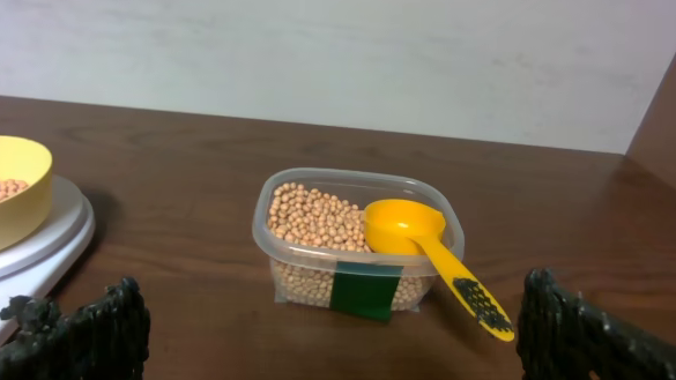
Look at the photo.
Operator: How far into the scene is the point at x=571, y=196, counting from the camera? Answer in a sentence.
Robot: I'd estimate 52.4cm.
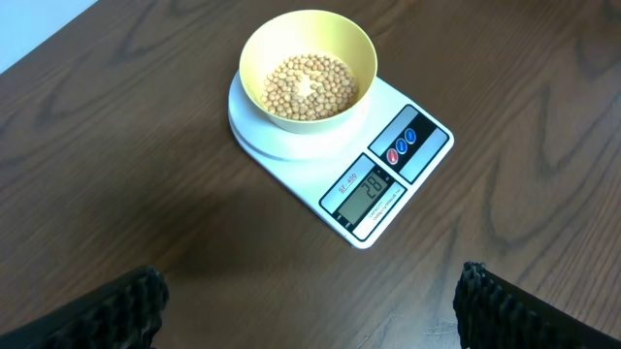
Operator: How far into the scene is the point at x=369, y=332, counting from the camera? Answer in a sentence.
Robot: I'd estimate 26.9cm.
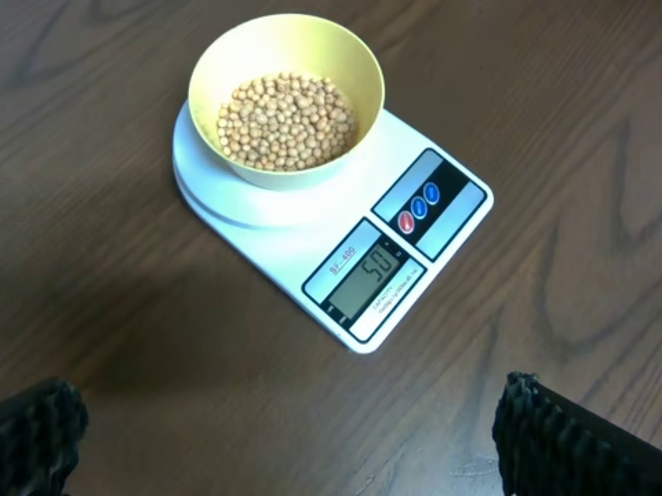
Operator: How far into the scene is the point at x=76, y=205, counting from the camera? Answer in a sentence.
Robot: I'd estimate 32.8cm.
